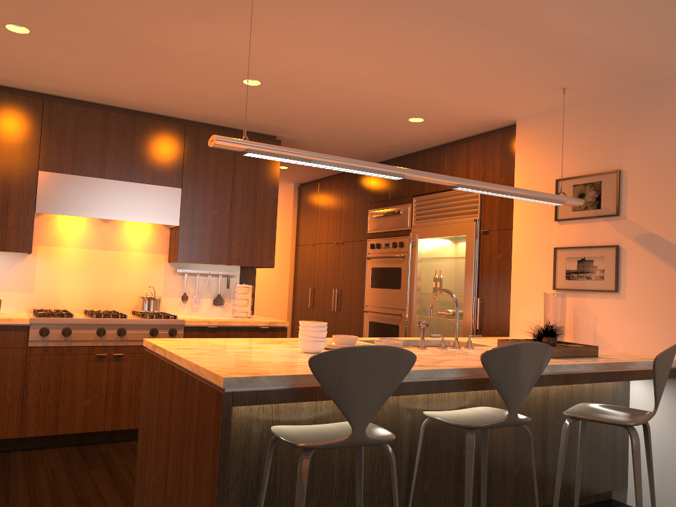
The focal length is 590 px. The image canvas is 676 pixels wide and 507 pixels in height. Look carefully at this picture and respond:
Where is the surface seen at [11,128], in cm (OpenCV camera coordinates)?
(-240, -92, 431)

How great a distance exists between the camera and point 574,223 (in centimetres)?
403

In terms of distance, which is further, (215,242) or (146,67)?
(215,242)

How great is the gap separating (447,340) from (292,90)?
2.04 meters

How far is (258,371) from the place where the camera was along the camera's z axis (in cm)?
216

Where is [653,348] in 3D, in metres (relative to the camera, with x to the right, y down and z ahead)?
(1.88, 0.56, 3.48)

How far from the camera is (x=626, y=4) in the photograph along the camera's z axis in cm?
269

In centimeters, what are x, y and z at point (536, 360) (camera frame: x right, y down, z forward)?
(85, 45, 250)

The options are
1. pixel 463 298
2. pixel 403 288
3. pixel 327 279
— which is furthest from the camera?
pixel 327 279

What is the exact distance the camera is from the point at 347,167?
292 centimetres

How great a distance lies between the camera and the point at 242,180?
5.20 meters

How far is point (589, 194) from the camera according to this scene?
3921 mm

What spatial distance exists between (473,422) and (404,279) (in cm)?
315

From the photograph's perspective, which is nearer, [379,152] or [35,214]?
[35,214]

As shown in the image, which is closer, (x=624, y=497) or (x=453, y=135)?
(x=624, y=497)

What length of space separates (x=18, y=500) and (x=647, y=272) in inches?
151

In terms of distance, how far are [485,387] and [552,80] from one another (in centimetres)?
212

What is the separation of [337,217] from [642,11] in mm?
4524

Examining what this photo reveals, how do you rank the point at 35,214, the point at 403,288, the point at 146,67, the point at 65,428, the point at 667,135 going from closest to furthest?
the point at 667,135 < the point at 146,67 < the point at 65,428 < the point at 35,214 < the point at 403,288

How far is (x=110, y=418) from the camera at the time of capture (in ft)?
14.1

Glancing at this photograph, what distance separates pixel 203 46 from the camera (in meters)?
3.40

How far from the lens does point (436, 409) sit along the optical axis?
2.83m

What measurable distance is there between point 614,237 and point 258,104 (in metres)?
2.69
